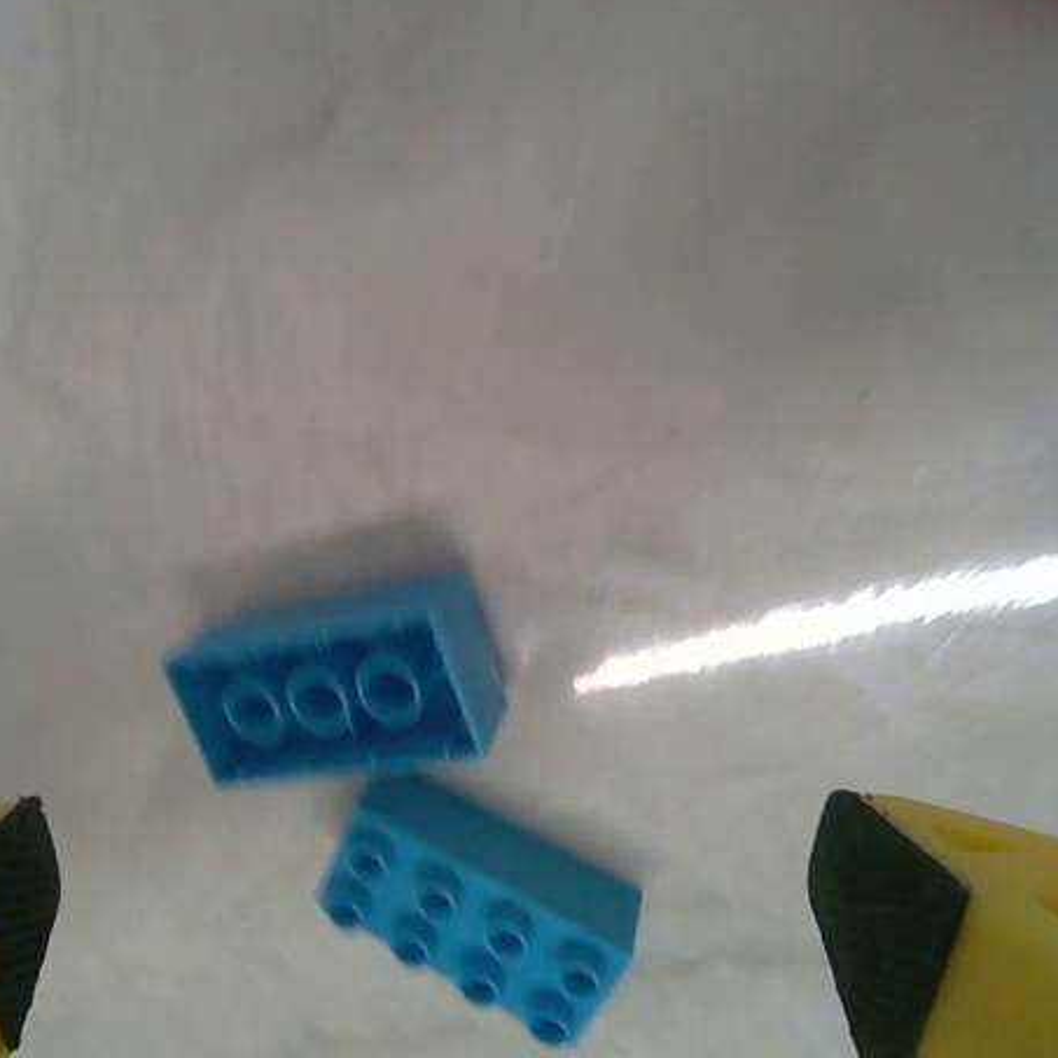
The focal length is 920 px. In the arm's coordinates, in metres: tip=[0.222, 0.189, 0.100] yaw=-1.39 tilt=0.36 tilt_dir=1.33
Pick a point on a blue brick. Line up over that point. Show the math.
Blue brick: at (377, 678)
Going straight down, the gripper lands at: (585, 543)
Gap right in the picture ≈ -0.036 m
Gap up in the picture ≈ -0.025 m
Picture right, in the arm's axes = (cos(yaw), sin(yaw)) = (cos(-1.39), sin(-1.39)) = (0.180, -0.984)
Picture up, in the arm's axes = (-sin(yaw), cos(yaw)) = (0.984, 0.180)
Move = gap right × picture right + gap up × picture up = -0.036 × (0.180, -0.984) + (-0.025) × (0.984, 0.180) = (-0.031, 0.031) m
Goal = tip + move = (0.222, 0.189) + (-0.031, 0.031) = (0.191, 0.220) m
Length of the move = √((-0.031)² + 0.031²) = 0.044 m
Lined up before moving (within 0.02 m)? 0.044 ≥ 0.02, so no
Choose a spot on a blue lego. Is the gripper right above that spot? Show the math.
Blue lego: at (482, 905)
Going straight down, the gripper lands at: (585, 543)
Gap right in the picture ≈ -0.015 m
Gap up in the picture ≈ -0.076 m
Picture right, in the arm's axes = (cos(yaw), sin(yaw)) = (cos(-1.39), sin(-1.39)) = (0.180, -0.984)
Picture up, in the arm's axes = (-sin(yaw), cos(yaw)) = (0.984, 0.180)
Move = gap right × picture right + gap up × picture up = -0.015 × (0.180, -0.984) + (-0.076) × (0.984, 0.180) = (-0.077, 0.001) m
Goal = tip + move = (0.222, 0.189) + (-0.077, 0.001) = (0.145, 0.190) m
Length of the move = √((-0.077)² + 0.001²) = 0.077 m
Lined up (within 0.02 m)? 0.077 ≥ 0.02, so no
